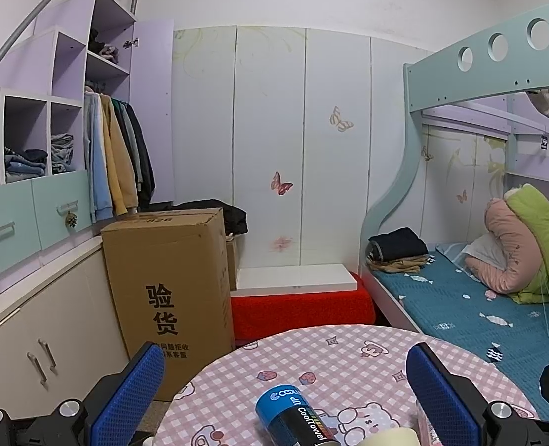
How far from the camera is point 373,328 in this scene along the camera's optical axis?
0.574 m

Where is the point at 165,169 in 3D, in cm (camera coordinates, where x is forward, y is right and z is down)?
(160.8, -60.2, -30.9)

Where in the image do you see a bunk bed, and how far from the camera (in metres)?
(504, 302), 1.132 metres

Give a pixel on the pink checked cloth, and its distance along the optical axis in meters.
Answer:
[335,351], 0.508 meters

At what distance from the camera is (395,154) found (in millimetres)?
1727

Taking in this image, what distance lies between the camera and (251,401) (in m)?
0.392

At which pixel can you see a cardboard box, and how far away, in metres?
(170, 287), 1.066 metres

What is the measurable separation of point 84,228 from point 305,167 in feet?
3.917

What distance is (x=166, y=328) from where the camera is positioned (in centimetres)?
110.3

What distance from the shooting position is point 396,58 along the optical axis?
1.598m

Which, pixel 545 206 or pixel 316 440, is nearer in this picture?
pixel 316 440

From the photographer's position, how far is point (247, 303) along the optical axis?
1443mm

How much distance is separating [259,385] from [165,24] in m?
1.836

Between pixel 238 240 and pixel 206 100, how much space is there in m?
0.840

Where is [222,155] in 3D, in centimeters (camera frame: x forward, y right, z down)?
(168.1, -29.3, -38.3)

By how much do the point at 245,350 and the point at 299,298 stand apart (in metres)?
0.980

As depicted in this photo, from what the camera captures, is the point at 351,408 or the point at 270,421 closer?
the point at 270,421

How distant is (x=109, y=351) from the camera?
0.994 metres

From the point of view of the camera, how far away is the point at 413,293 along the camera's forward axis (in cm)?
131.6

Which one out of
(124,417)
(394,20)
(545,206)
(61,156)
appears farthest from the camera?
(394,20)
